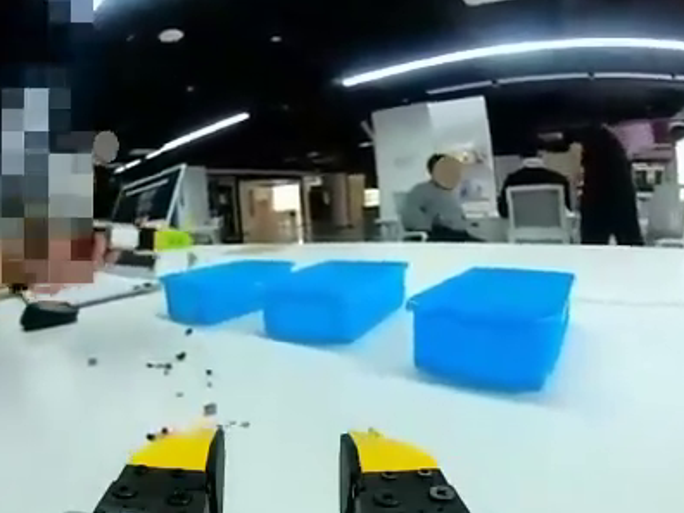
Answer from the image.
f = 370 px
<question>Tell me how far into the scene the point at (391, 327) sits, measured from the camera.
(1) 98 centimeters (2) 61 centimeters (3) 24 centimeters (4) 38 centimeters</question>
<answer>(4) 38 centimeters</answer>
<question>whether the point at (360, 137) is farther from the viewer than the point at (525, 254)
(1) No (2) Yes</question>
<answer>(2) Yes</answer>
<question>Straight-line distance, the point at (525, 254) to the point at (360, 137)?
(1) 765 centimeters (2) 404 centimeters</question>
<answer>(2) 404 centimeters</answer>
